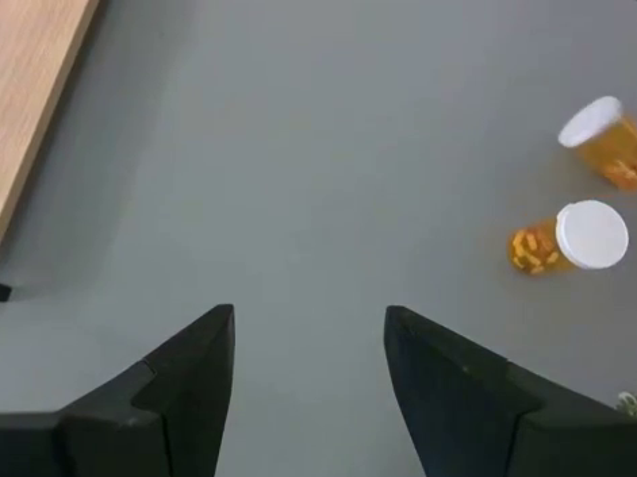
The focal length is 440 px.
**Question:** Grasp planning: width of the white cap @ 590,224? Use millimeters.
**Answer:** The white cap @ 590,224: about 49 mm.

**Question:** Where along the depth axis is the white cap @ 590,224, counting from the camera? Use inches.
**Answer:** It's 11.3 in away.

